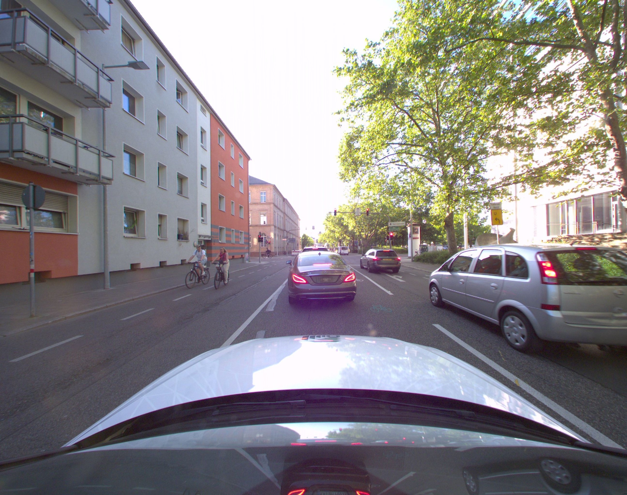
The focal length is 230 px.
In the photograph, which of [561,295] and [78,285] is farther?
[78,285]

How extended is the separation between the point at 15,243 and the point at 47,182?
6.74ft

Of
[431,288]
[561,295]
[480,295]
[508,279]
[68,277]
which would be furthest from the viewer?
[68,277]

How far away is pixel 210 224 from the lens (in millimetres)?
18252

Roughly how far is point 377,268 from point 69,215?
13875mm

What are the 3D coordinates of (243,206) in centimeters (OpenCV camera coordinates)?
(-823, -431, 2592)

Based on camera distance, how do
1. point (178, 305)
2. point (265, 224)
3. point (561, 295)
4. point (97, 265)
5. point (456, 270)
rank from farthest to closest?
1. point (265, 224)
2. point (97, 265)
3. point (178, 305)
4. point (456, 270)
5. point (561, 295)

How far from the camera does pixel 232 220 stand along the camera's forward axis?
2275cm

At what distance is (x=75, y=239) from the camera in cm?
813

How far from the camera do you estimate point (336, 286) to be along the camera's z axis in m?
5.75

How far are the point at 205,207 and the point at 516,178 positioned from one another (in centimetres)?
2147

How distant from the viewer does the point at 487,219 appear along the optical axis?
47732 mm

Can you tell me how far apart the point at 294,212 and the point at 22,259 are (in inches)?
2778

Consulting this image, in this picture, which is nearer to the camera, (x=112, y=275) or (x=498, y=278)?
(x=498, y=278)

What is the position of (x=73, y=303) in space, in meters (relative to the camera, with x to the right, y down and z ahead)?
(-7.11, 1.66, 6.84)

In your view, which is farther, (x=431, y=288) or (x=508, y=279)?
(x=431, y=288)

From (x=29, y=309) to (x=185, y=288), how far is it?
14.0ft

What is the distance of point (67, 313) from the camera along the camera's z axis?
19.5 ft

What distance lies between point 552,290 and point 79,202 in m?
12.8

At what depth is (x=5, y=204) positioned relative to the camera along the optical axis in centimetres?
657

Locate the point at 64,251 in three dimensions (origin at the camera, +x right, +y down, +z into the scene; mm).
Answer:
(-8419, 170, 7804)

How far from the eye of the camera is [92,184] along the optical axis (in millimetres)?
8394

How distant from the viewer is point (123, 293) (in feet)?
28.1
